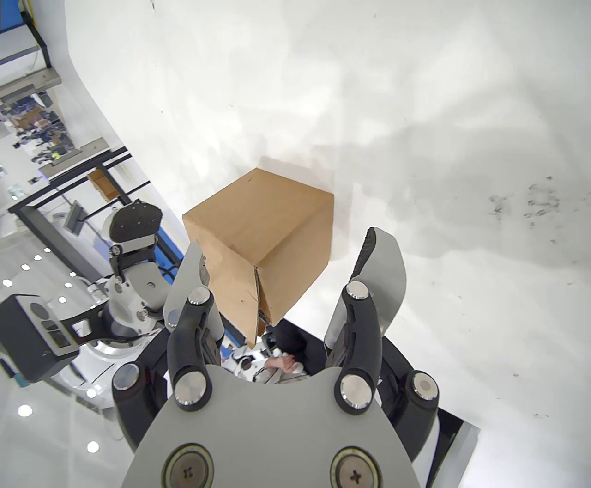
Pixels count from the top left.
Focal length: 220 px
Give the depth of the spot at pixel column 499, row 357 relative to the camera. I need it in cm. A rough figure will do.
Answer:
14 cm
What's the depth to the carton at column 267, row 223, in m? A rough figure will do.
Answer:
0.14 m
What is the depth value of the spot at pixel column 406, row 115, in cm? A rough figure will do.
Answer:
9 cm
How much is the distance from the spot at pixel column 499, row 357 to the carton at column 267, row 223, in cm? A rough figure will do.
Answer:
19 cm
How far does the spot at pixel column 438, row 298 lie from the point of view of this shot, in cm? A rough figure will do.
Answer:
15 cm
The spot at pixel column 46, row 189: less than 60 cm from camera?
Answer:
No
